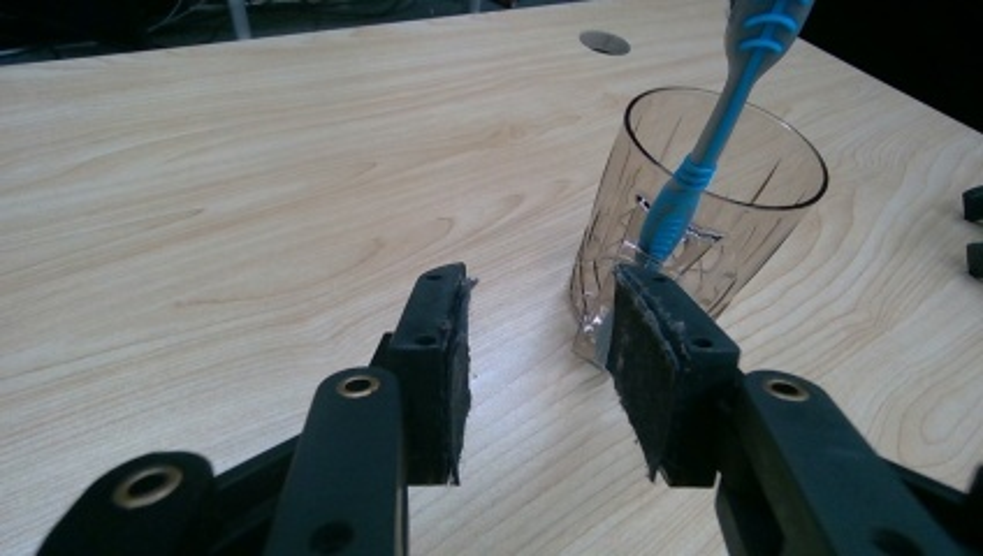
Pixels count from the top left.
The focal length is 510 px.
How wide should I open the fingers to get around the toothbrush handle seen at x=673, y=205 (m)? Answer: About 0.011 m.
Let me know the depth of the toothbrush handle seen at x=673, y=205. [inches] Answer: About 5.7 in.
